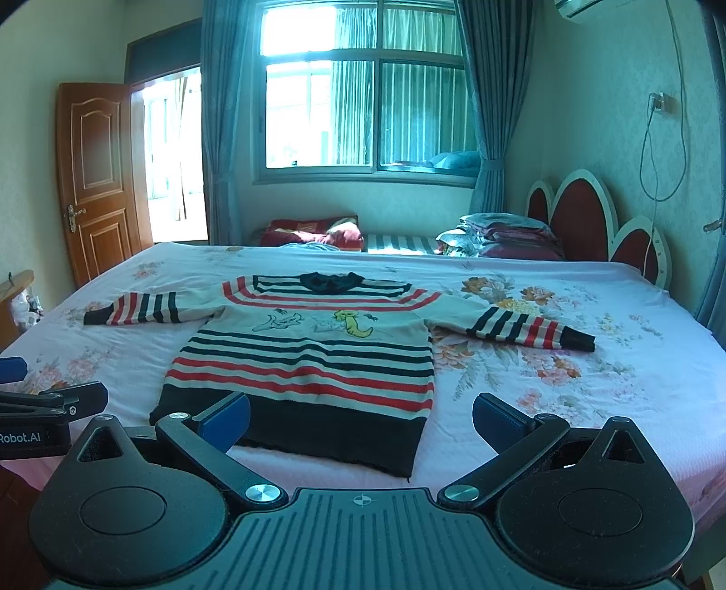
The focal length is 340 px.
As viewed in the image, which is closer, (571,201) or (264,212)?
(571,201)

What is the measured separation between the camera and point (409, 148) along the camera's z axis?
2250 millimetres

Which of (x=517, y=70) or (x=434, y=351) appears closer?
(x=434, y=351)

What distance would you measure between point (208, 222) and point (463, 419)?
7.955 feet

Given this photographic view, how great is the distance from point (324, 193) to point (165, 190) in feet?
9.155

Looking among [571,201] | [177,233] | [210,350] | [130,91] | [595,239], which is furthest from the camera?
[177,233]

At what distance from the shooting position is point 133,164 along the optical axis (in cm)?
217.1

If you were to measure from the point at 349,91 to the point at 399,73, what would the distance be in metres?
0.392

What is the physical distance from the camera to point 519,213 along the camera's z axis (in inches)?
87.64

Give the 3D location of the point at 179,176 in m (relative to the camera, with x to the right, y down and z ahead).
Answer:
(-2.312, -1.726, 3.574)

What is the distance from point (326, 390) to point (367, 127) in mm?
2228

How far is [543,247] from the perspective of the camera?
1.404 m

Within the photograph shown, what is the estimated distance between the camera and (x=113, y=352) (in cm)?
52.0

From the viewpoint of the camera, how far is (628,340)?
592 millimetres

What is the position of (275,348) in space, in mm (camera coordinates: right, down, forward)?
(-150, 61, 568)

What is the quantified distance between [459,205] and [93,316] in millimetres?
2273

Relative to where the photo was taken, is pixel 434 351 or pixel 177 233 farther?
pixel 177 233

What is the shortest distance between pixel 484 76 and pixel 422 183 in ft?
3.033

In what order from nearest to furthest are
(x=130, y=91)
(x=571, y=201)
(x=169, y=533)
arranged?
(x=169, y=533) < (x=571, y=201) < (x=130, y=91)

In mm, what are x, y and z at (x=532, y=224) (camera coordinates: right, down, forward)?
(856, -446, 1519)

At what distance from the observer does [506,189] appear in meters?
2.160

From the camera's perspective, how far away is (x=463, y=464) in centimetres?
36.4

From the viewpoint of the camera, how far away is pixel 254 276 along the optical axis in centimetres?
83.6
